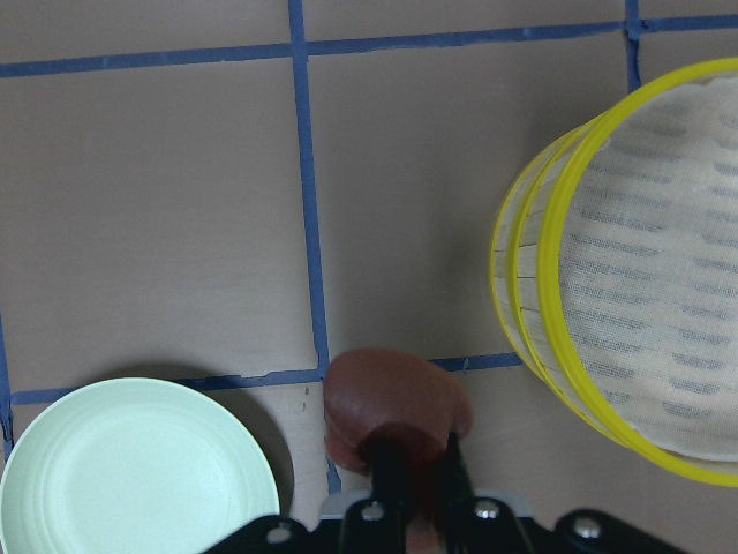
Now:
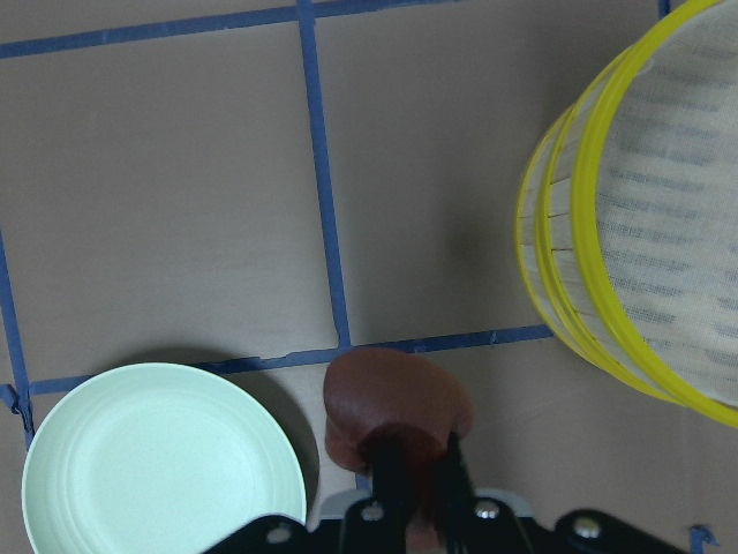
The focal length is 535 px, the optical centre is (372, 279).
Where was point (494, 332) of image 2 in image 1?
[466, 359]
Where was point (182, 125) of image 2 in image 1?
[176, 149]
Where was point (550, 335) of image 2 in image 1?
[519, 363]
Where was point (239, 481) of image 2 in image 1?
[215, 497]
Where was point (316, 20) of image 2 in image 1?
[309, 57]
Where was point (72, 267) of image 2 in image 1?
[60, 281]
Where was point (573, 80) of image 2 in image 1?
[548, 124]
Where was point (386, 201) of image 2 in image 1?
[369, 230]
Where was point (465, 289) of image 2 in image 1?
[441, 316]
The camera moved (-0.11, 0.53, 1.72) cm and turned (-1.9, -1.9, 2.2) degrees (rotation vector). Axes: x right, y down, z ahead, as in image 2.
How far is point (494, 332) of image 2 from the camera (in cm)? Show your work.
Match in image 1: (466, 359)
Lens distortion: small
Corrected for the turn = (466, 359) rotated by (1.9, 1.9, -2.2) degrees = (487, 337)
Shift in x = 487 - 494 = -7 px, too small to triangulate
Depth by eye ≈ 38.3 cm
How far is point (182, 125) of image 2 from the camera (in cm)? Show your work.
Match in image 1: (176, 149)
Lens distortion: small
Corrected for the turn = (176, 149) rotated by (1.9, 1.9, -2.2) degrees = (189, 139)
Shift in y = 139 - 125 = 14 px
Pixels from centre = 139 - 279 = -140 px
Depth = (focal length · move down - pixels from centre · move ahead) / shift = (535 · 0.53 - (-140) · 1.72) / 14 = (283.55 - (-240.8)) / 14 = 524.35 / 14 = 37.5 cm
